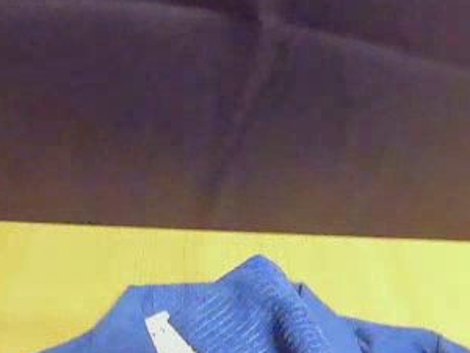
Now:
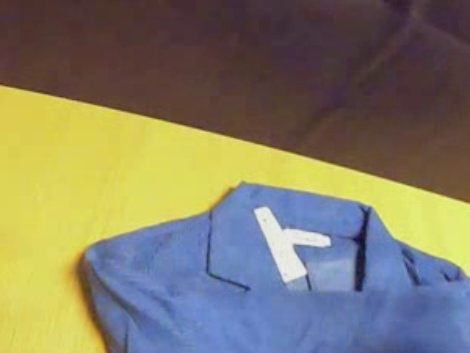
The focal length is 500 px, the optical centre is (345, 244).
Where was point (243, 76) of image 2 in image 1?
[99, 151]
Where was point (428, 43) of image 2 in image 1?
[300, 50]
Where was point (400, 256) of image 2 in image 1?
[351, 339]
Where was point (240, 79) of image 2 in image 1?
[98, 156]
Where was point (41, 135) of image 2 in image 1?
out of view
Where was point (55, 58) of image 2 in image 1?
out of view
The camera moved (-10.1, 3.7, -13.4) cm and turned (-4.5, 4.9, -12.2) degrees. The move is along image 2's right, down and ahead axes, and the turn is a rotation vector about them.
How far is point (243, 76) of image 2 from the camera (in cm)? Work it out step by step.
Match in image 1: (99, 151)
Lens distortion: too large to triangulate
Depth by eye ≈ 47.4 cm
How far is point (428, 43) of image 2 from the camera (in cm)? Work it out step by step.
Match in image 1: (300, 50)
Lens distortion: too large to triangulate
Depth by eye ≈ 43.8 cm
